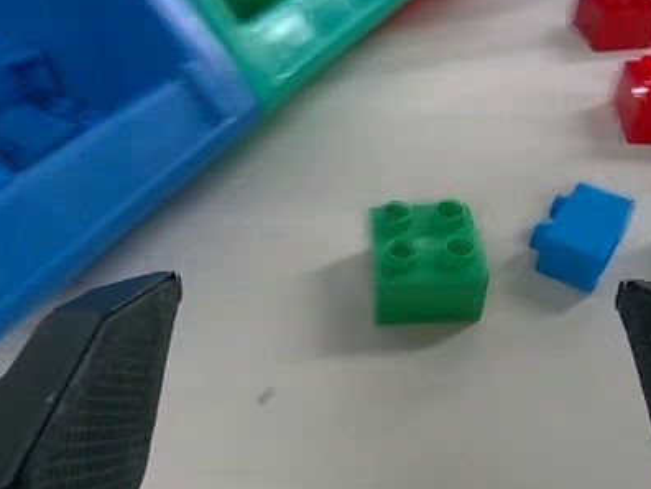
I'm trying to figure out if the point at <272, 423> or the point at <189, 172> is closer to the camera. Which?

Going with the point at <272, 423>.

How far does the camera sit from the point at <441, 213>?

Roughly 196 millimeters.

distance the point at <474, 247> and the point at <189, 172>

Close to 90 millimeters.

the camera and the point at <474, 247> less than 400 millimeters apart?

yes

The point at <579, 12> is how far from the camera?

About 306 millimeters from the camera.

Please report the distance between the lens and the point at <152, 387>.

89 millimeters, roughly.

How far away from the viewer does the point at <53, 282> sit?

The point at <53, 282> sits about 174 millimeters away.

